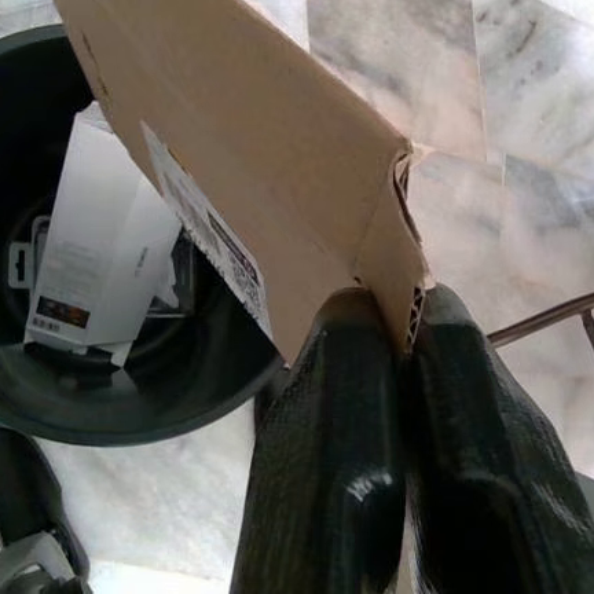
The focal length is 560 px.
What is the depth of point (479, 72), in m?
0.92
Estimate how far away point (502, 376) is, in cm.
6.7
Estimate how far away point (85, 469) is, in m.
0.59
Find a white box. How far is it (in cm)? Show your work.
Location: (92, 256)
Edges: (51, 221), (171, 250)
Apparent span = √((171 - 51)² + (250 - 221)²) = 123 px
Actual span ≈ 10.3 cm
Depth = focal length × actual span / apparent span = 560 × 10.3 / 123 = 46.9 cm
